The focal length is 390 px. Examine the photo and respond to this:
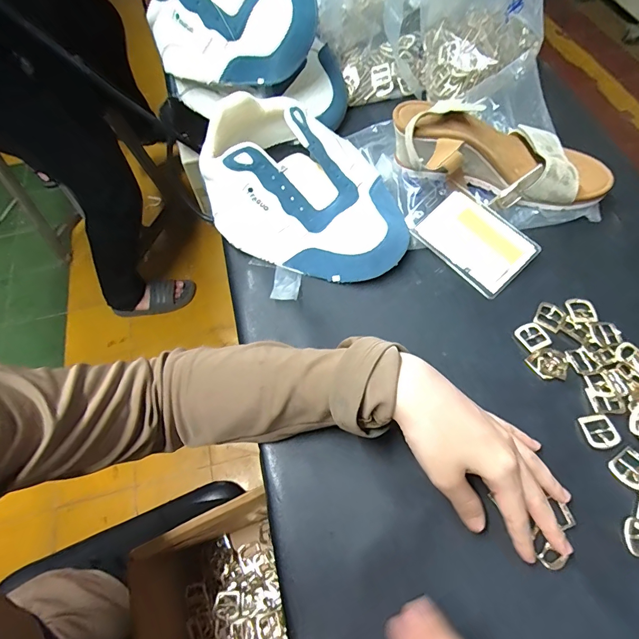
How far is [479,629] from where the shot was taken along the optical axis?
0.27 metres

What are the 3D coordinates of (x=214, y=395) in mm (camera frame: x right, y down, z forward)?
(-82, 60, 307)

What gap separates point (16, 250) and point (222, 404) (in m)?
1.29

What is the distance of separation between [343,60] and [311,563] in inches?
22.36

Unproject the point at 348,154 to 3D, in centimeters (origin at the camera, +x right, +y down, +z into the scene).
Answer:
(3.3, -18.6, 44.1)

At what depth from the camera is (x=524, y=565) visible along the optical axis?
28.4 centimetres

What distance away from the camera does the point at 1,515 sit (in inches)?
34.41

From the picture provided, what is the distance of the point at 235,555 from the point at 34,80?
71.3 centimetres

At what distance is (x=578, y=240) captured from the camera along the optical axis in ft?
1.36

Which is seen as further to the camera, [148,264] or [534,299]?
[148,264]

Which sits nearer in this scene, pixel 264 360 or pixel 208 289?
pixel 264 360

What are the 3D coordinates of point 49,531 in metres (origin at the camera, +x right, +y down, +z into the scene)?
(-0.635, 0.498, 0.920)

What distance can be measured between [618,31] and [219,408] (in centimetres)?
228.2

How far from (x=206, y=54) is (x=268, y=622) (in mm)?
622

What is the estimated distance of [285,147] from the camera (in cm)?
49.2

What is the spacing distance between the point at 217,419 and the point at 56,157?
0.82 meters

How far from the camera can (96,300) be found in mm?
1180

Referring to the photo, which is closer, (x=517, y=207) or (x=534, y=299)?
(x=534, y=299)

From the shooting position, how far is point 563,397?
0.34 meters

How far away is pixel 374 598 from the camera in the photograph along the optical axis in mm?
286

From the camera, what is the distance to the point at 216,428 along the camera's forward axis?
323 millimetres

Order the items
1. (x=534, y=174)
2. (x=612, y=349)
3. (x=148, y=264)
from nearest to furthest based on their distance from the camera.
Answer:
(x=612, y=349)
(x=534, y=174)
(x=148, y=264)

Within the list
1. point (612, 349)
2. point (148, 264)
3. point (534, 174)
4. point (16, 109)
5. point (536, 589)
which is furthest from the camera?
point (148, 264)
